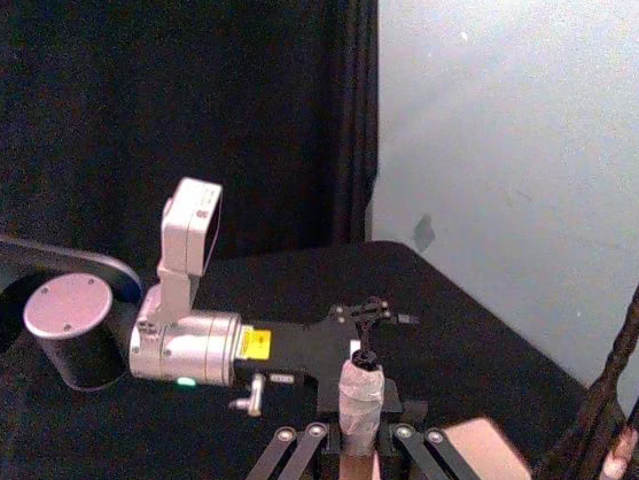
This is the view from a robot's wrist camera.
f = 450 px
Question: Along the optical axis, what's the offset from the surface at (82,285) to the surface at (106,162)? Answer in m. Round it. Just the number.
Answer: 0.43

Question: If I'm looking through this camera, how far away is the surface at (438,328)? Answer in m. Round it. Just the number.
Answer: 0.62

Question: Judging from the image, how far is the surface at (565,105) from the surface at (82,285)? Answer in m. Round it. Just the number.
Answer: 0.52

